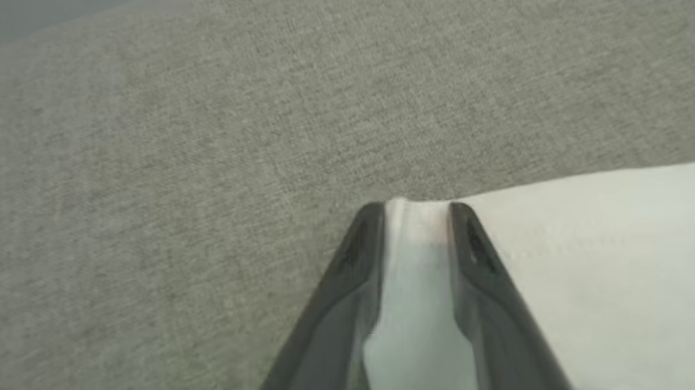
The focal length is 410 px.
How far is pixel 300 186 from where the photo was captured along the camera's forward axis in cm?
10.1

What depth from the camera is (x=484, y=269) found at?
0.251ft

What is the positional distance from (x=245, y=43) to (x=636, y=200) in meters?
0.112

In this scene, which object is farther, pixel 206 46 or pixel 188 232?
pixel 206 46

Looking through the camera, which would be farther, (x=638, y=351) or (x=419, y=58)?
(x=419, y=58)

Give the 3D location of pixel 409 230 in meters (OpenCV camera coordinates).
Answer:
(0.015, 0.008, 0.094)

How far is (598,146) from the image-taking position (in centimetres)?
9.1

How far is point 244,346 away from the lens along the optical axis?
90 millimetres

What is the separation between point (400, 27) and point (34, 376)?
0.403 ft

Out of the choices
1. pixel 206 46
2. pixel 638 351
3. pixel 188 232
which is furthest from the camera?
pixel 206 46

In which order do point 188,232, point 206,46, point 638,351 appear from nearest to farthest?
point 638,351 → point 188,232 → point 206,46

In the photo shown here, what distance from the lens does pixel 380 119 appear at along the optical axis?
0.344ft

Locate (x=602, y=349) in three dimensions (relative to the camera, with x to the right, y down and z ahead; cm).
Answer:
(5.6, 3.4, 8.1)

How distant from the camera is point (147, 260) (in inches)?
3.96

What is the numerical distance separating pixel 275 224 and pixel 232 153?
2.3 centimetres

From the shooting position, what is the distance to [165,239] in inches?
4.01

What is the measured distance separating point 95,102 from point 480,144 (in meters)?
0.107

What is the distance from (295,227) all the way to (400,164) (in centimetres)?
2.9

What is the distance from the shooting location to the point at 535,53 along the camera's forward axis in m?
0.104

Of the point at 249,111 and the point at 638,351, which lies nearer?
the point at 638,351

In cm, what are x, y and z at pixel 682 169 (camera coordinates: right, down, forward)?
(8.0, -0.6, 8.7)

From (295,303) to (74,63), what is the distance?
4.08 inches

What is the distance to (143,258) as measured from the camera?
101 mm
